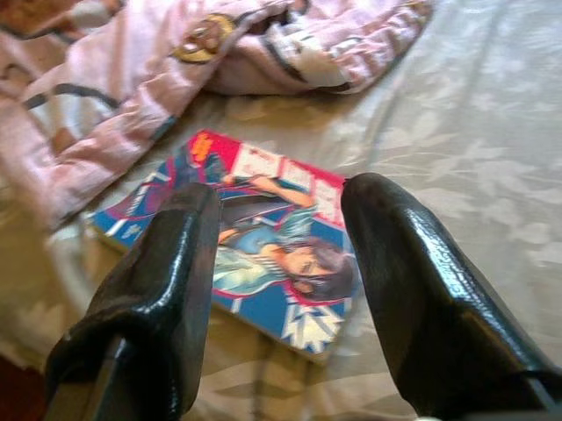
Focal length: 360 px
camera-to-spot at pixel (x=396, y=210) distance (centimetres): 7
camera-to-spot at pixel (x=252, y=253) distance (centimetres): 27
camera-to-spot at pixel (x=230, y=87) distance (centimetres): 40
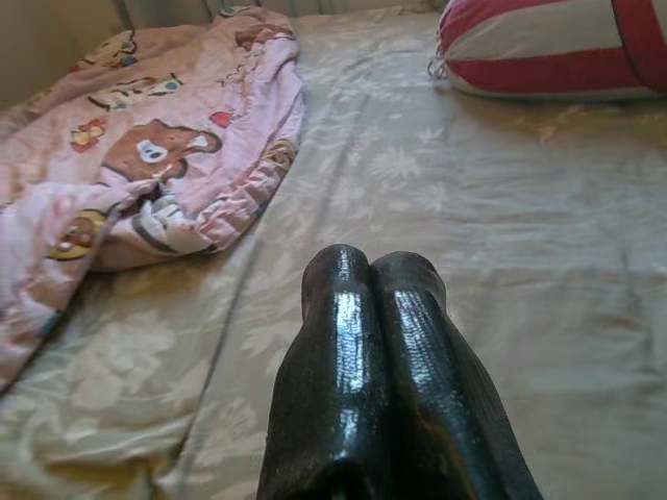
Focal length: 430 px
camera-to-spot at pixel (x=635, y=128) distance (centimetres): 65
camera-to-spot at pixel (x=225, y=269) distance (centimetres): 53
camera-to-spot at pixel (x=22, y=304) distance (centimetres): 45
